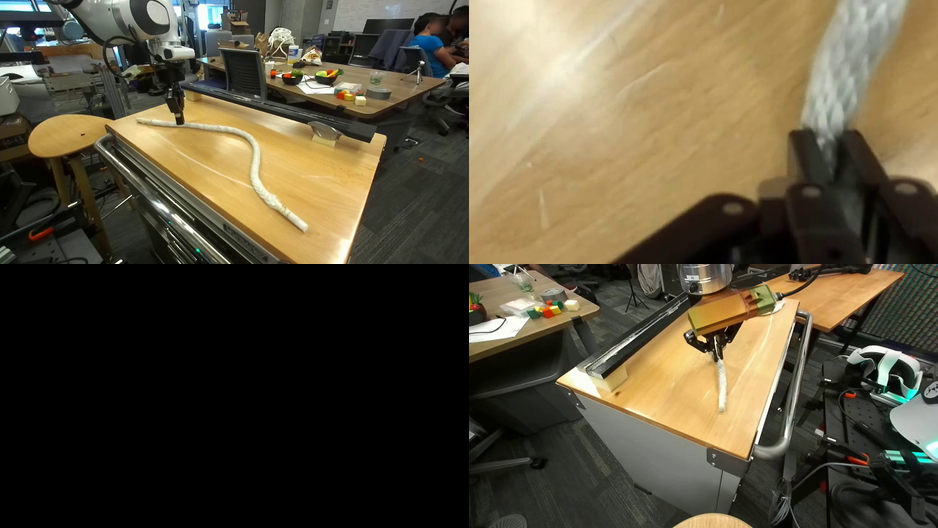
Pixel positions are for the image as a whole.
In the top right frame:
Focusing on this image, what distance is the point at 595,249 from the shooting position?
0.702 ft

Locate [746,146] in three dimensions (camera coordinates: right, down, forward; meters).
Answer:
(0.014, 0.005, 0.178)

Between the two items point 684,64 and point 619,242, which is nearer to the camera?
point 684,64

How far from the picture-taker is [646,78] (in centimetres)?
17.5

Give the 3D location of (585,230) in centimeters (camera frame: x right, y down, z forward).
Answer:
(-4.5, 3.8, 21.0)

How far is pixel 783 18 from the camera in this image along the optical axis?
6.17 inches

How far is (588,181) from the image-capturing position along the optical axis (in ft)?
0.654

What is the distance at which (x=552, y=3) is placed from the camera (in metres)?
0.172

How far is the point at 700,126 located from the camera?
17.9 centimetres

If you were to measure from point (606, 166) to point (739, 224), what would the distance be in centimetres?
9.2

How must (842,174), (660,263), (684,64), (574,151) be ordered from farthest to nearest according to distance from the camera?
(574,151) > (684,64) > (842,174) > (660,263)

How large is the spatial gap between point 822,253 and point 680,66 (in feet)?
0.308

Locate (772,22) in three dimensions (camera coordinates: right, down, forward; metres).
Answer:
(0.021, -0.033, 0.158)

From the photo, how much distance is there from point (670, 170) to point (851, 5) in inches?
3.31

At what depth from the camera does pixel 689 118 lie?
17.8cm

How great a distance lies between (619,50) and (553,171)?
5.7 cm

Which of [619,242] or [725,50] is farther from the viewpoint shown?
[619,242]

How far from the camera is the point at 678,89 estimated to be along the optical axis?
0.573ft

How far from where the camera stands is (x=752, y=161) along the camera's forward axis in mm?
180

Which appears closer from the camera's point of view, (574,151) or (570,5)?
(570,5)

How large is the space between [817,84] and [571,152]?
9.2 centimetres

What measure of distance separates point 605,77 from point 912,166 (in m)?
0.105

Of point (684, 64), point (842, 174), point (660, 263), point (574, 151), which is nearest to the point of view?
point (660, 263)
